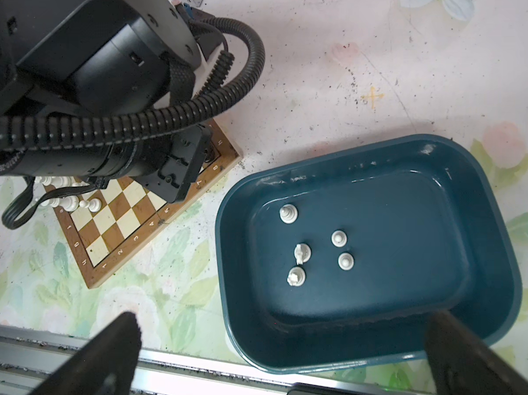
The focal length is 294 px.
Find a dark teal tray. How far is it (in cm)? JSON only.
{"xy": [416, 209], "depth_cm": 30.8}
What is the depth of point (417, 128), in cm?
33.0
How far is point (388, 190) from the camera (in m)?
0.317
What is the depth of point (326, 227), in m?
0.323
